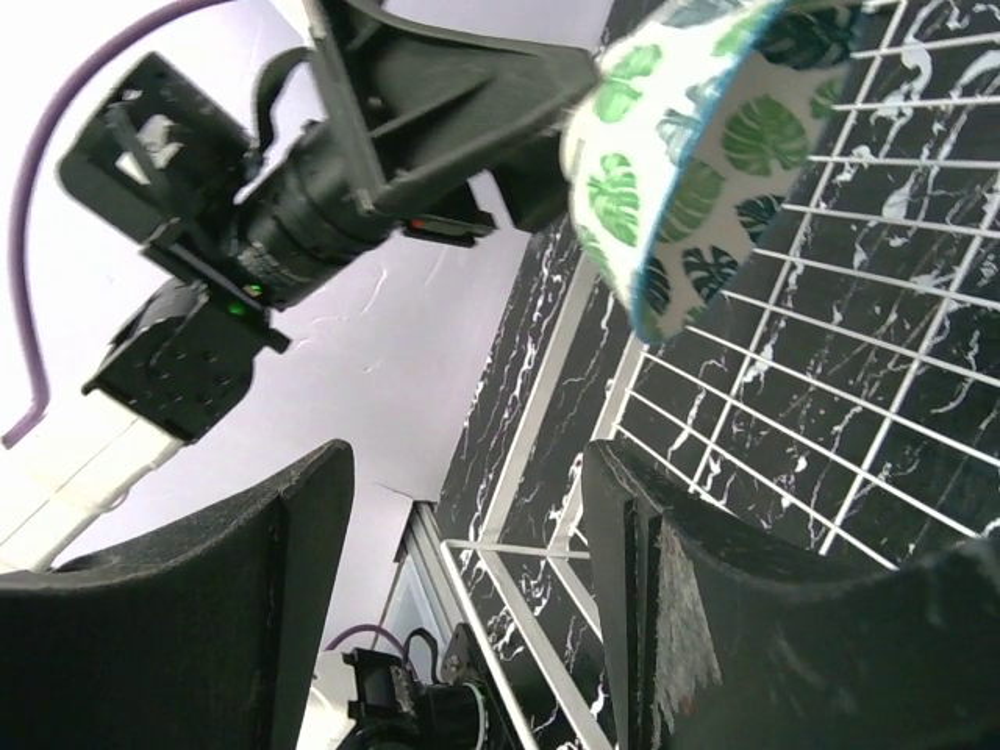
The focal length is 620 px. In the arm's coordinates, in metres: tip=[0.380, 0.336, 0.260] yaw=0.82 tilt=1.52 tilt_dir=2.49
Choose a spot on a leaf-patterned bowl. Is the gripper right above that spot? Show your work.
Leaf-patterned bowl: at (689, 144)
Going straight down, the gripper lands at: (992, 568)
Gap right in the image ~ 0.064 m (measured in the arm's xy plane; from this camera angle, the point appears left of the landing spot)
Gap up in the image ~ 0.058 m
Image right, in the arm's axes = (cos(yaw), sin(yaw)) = (cos(0.82), sin(0.82)) = (0.682, 0.731)
Image up, in the arm's axes = (-sin(yaw), cos(yaw)) = (-0.731, 0.682)
Move = gap right * image right + gap up * image up = 0.064 * (0.682, 0.731) + 0.058 * (-0.731, 0.682) = (0.001, 0.086) m
New position = tip + move = (0.380, 0.336) + (0.001, 0.086) = (0.381, 0.422) m
Distance to move = sqrt(0.001**2 + 0.086**2) = 0.086 m
Lined up (within 0.02 m)? 0.086 >= 0.02, so no
